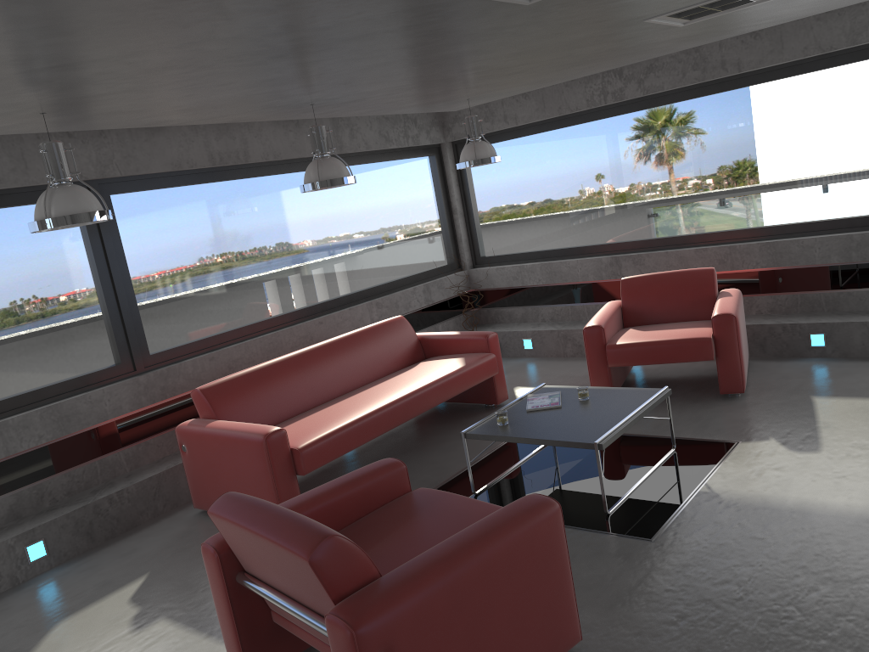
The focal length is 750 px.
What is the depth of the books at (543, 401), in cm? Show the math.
Edge pixels: (526, 403), (561, 399)
Real size ~ 23.6 cm
Size in pixels = sqrt((561 - 526)**2 + (403 - 399)**2) = 35 px
Depth = focal length * real size / size in pixels = 750 * 23.6 / 35 = 505.7 cm
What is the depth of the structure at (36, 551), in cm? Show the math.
Edge pixels: (27, 555), (46, 547)
Real size ~ 13.0 cm
Size in pixels = sqrt((46 - 27)**2 + (555 - 547)**2) = 21 px
Depth = focal length * real size / size in pixels = 750 * 13.0 / 21 = 464.3 cm
